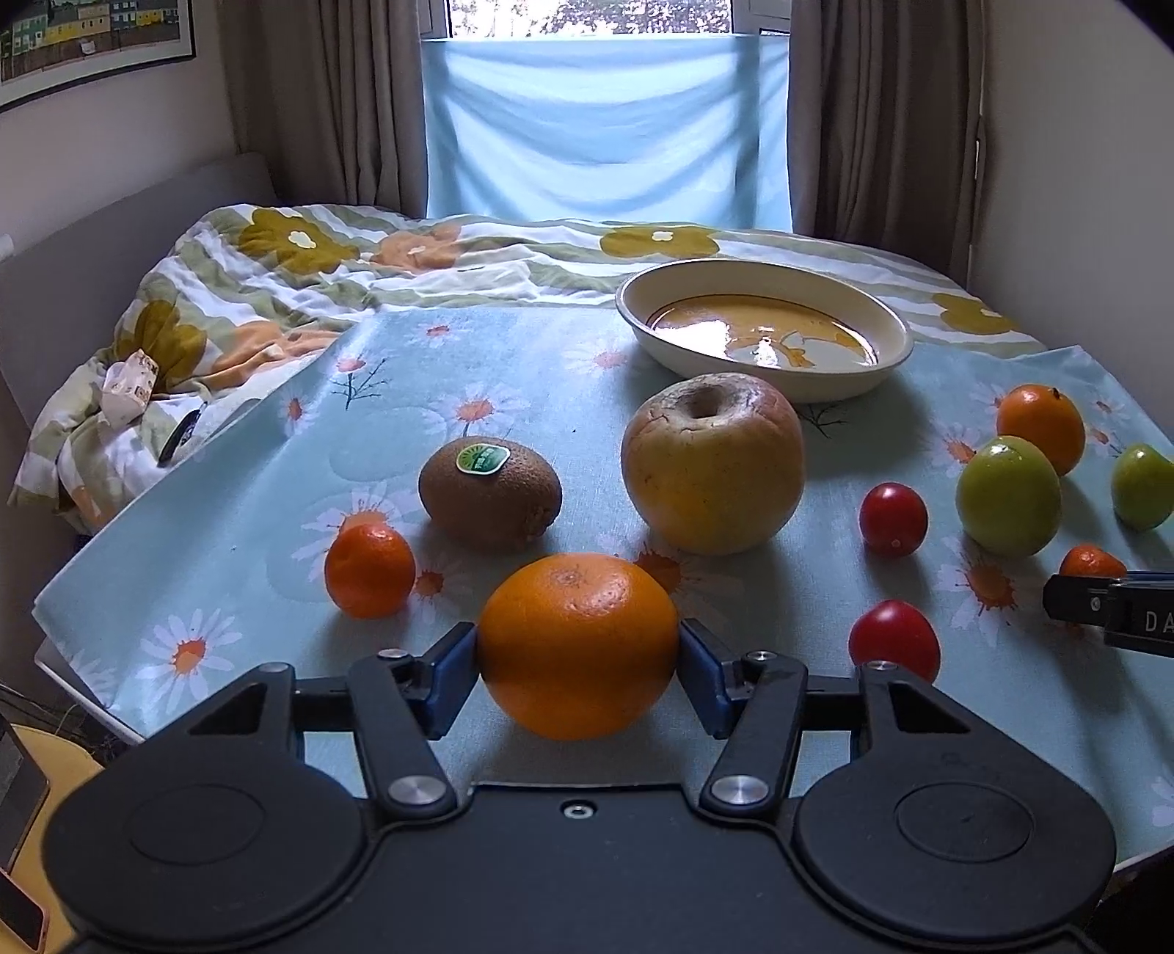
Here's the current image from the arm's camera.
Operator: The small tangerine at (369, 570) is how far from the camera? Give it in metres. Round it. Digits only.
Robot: 0.19
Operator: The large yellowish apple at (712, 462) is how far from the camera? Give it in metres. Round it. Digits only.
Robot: 0.18
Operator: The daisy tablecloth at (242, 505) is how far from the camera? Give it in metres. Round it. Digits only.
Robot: 0.25
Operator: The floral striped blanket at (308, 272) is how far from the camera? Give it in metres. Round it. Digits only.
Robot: 1.04
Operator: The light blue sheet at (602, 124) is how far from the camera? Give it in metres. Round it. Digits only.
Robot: 1.33
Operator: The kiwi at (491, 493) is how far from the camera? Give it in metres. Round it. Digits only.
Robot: 0.21
